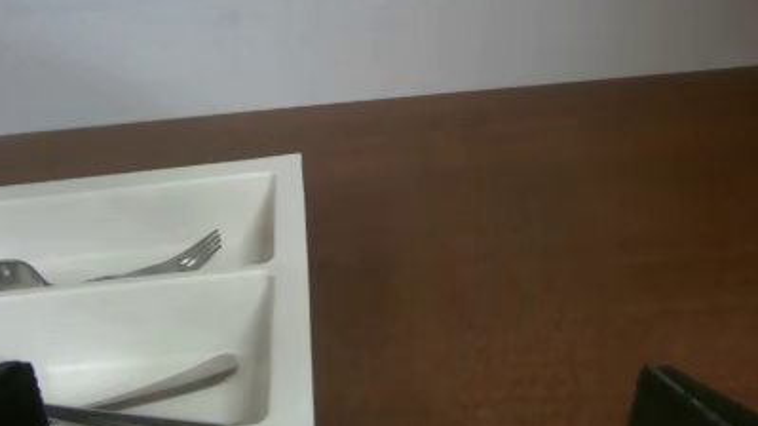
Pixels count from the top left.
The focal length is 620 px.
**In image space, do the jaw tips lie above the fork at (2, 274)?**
no

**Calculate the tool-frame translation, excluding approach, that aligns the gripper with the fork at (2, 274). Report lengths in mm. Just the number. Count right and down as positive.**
(-208, 152)

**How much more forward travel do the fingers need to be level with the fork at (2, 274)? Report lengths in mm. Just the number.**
251

